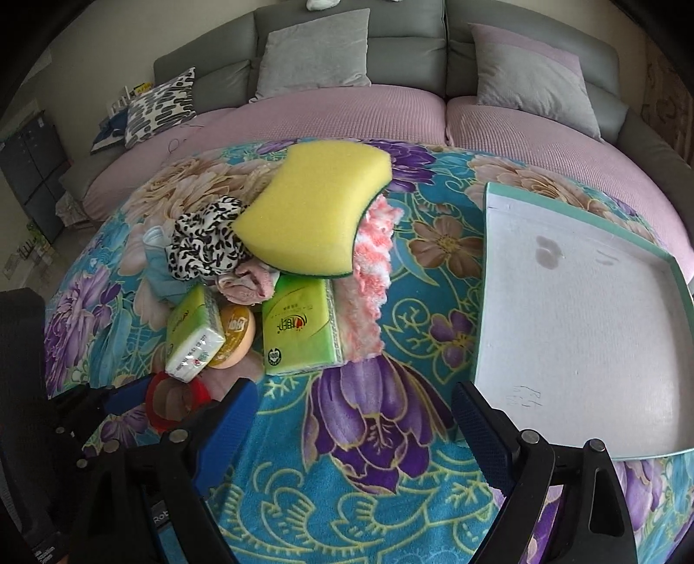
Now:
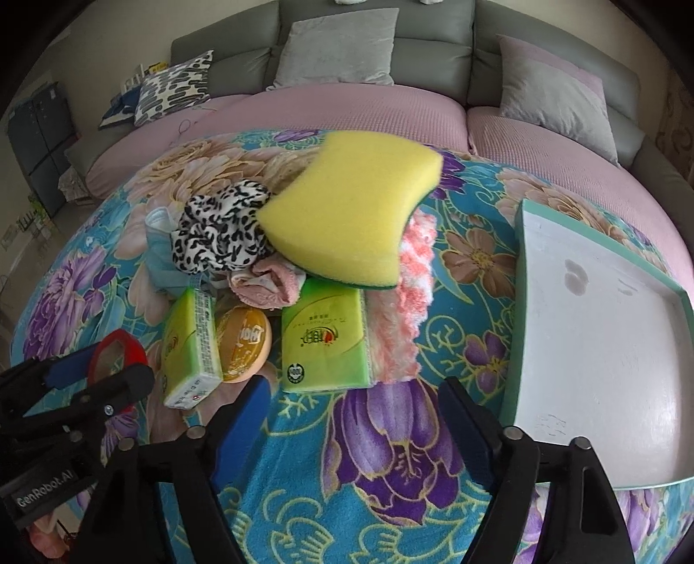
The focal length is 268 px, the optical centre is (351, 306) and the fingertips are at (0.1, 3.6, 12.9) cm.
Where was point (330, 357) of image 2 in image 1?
[301, 340]
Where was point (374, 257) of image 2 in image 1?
[324, 251]
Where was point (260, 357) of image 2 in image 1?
[244, 341]
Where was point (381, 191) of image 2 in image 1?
[331, 194]
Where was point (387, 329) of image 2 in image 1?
[352, 313]
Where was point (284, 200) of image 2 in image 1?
[253, 211]
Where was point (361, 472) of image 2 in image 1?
[336, 443]
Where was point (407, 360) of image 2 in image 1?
[371, 339]
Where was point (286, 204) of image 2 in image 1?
[254, 214]
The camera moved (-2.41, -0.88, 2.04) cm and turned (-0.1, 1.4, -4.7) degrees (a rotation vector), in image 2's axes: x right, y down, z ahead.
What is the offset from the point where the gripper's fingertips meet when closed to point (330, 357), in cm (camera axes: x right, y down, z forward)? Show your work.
In image 1: (301, 340)
Lens distortion: small
With the camera's turn undone = (301, 340) rotated by (0.1, -1.4, 4.7) degrees = (292, 335)
Shift in x = 292 - 330 = -38 px
Pixels from centre = 292 - 351 = -59 px
Depth = (focal length · move right - pixels from centre · move ahead) / shift = (268 · (-2.41) - (-59) · 2.04) / (-38) = (-645.88 - (-120.36)) / (-38) = -525.52 / (-38) = 13.8 cm
Right of the camera = (x - centre x) · depth / focal length = (330 - 351) · 13.8 / 268 = -1.1 cm
Down from the camera = (y - centre y) · depth / focal length = (357 - 306) · 13.8 / 268 = 2.6 cm
Offset = (right, down, depth) - fingertips = (-1.1, 2.6, 13.8) - (0.1, 3.6, 12.9) = (-1.2, -1.0, 0.9) cm
If I closed now, would that point be between the fingertips? maybe
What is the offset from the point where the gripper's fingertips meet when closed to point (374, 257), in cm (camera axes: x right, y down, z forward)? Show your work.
In image 1: (324, 251)
Lens distortion: small
With the camera's turn undone = (324, 251) rotated by (0.1, -1.4, 4.7) degrees = (322, 248)
Shift in x = 322 - 374 = -52 px
Pixels from centre = 322 - 351 = -29 px
Depth = (focal length · move right - pixels from centre · move ahead) / shift = (268 · (-2.41) - (-29) · 2.04) / (-52) = (-645.88 - (-59.16)) / (-52) = -586.72 / (-52) = 11.3 cm
Right of the camera = (x - centre x) · depth / focal length = (374 - 351) · 11.3 / 268 = 1.0 cm
Down from the camera = (y - centre y) · depth / focal length = (257 - 306) · 11.3 / 268 = -2.1 cm
Offset = (right, down, depth) - fingertips = (1.0, -2.1, 11.3) - (0.1, 3.6, 12.9) = (0.9, -5.7, -1.6) cm
If I closed now, would that point be between the fingertips? no
